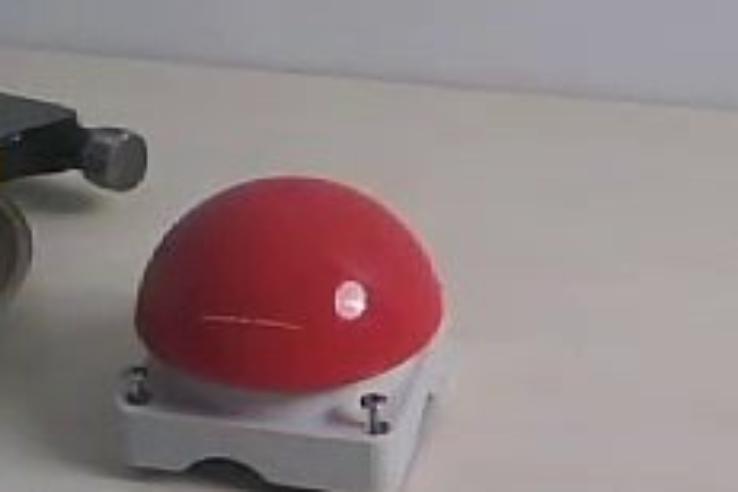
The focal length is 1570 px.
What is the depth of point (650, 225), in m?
0.617
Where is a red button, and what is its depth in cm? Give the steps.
Pixel: (292, 285)
Edges: (142, 284), (439, 284)
Apparent size = 439 - 142 = 297 px
True size ≈ 8.7 cm
Distance from the camera = focal length × true size / apparent size = 1570 × 8.7 / 297 = 46.0 cm
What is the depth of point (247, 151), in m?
0.671
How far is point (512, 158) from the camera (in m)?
0.666
